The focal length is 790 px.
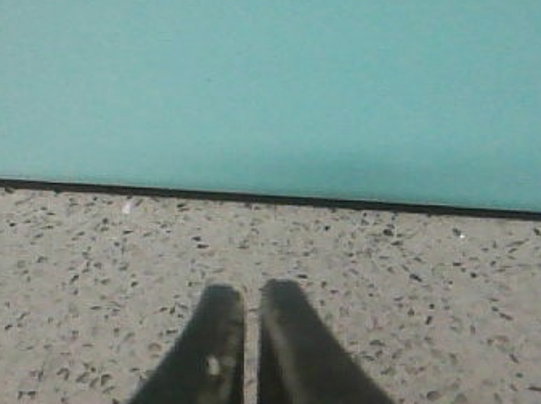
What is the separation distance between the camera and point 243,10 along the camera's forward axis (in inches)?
6.68

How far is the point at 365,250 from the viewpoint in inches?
7.89

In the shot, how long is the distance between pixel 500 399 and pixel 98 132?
111mm

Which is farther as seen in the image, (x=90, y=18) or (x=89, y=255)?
(x=89, y=255)

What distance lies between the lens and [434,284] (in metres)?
0.192

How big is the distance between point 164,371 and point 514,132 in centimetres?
12.8

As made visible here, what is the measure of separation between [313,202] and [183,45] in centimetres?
6.0

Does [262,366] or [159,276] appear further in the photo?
[159,276]

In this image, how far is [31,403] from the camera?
16.4 centimetres

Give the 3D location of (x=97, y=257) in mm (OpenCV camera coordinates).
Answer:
(-43, 14, 196)

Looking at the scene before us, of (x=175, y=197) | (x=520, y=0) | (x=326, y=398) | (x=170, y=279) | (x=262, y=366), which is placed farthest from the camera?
(x=175, y=197)

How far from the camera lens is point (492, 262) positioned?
19.8 centimetres

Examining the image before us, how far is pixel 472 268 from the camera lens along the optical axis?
197 millimetres

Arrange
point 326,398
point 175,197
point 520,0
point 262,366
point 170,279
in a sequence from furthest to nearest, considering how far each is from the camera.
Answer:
point 175,197 → point 170,279 → point 520,0 → point 262,366 → point 326,398

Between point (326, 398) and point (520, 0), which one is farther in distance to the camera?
point (520, 0)

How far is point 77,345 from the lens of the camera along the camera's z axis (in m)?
0.175

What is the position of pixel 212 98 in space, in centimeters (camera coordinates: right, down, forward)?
(-1.4, -2.5, 18.7)

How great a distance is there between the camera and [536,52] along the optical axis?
173mm

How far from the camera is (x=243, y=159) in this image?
201 mm

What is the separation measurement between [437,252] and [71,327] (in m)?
0.090

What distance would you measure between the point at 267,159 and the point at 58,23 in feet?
0.199

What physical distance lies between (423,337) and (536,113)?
0.190 feet

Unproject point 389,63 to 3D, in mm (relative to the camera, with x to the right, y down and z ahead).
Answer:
(27, -31, 177)
